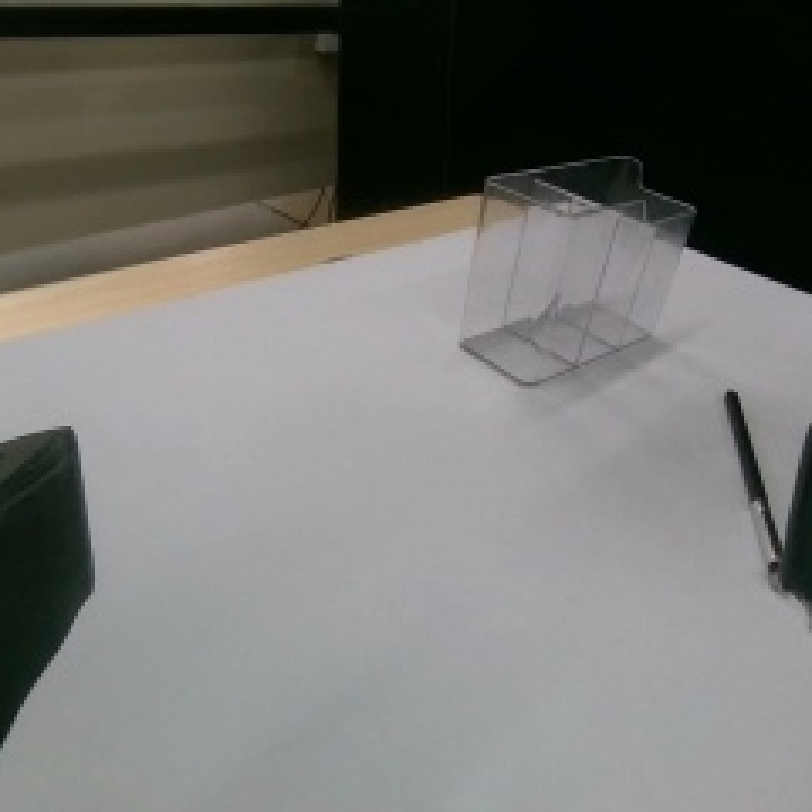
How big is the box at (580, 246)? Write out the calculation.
Real span ≈ 13.2 cm
Edges: (558, 373), (596, 159)
Apparent span = √((596 − 558)² + (373 − 159)²) = 217 px
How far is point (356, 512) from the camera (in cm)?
31.2
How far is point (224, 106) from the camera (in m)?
1.59
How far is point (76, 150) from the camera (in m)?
1.43
